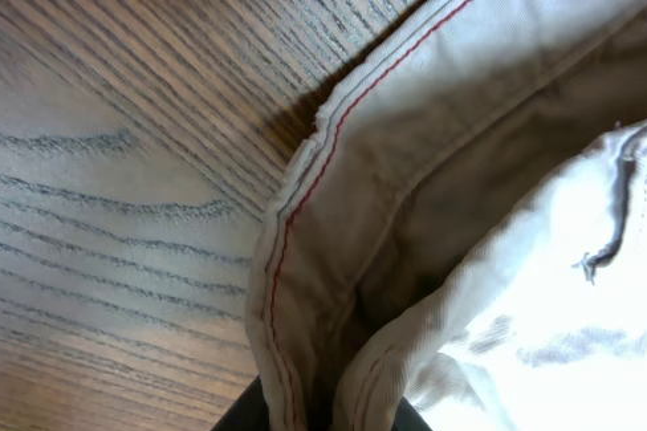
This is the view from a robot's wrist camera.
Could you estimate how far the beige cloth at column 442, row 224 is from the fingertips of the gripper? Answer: approximately 66 millimetres
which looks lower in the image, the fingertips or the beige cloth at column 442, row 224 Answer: the fingertips
